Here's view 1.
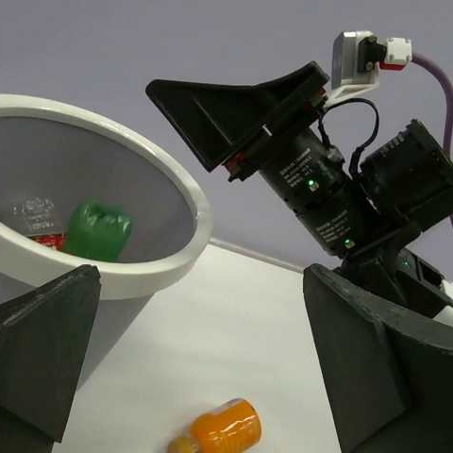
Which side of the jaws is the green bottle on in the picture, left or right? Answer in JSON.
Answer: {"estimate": "left"}
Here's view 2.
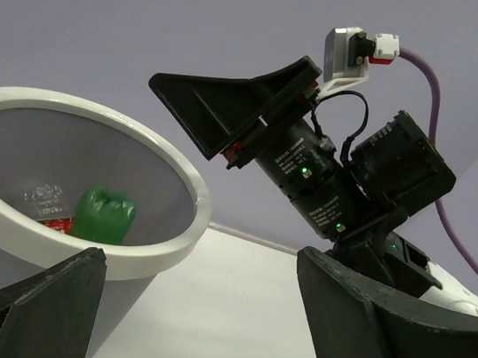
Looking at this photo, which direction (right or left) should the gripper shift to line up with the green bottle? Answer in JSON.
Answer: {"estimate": "left"}
